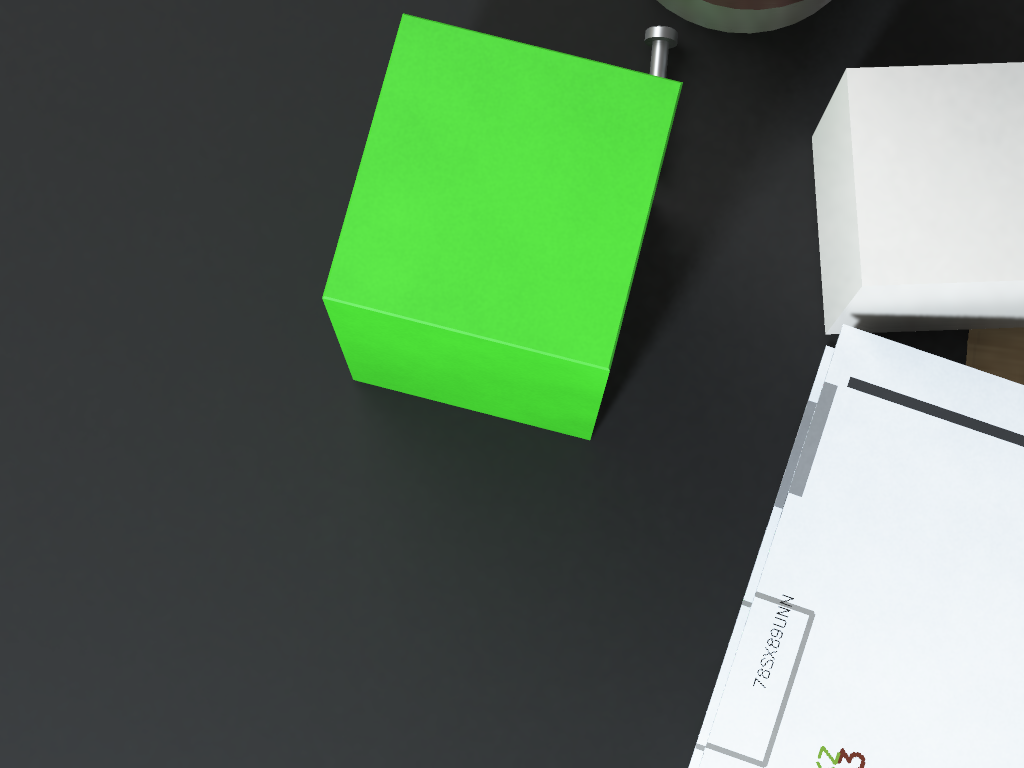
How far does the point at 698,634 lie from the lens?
0.440 meters

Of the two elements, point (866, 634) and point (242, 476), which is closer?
point (866, 634)

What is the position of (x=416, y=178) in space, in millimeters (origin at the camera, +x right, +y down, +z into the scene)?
(-18, -39, 374)

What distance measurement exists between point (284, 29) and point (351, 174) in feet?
0.127

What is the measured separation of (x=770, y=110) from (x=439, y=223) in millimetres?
121

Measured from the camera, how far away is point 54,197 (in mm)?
457

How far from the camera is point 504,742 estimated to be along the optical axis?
435 millimetres

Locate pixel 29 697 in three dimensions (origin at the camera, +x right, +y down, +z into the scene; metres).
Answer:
(-0.106, 0.069, 0.436)

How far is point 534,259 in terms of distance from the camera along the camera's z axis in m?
0.372

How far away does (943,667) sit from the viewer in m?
0.415

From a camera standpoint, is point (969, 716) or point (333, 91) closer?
point (969, 716)

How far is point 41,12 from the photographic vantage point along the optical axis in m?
0.466

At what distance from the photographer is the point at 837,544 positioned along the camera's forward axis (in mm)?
420

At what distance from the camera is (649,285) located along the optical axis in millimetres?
454

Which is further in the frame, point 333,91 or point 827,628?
point 333,91

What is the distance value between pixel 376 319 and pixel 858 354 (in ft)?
0.368

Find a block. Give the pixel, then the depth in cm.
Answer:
(497, 224), 37.3 cm

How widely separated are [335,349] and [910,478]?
0.429 feet
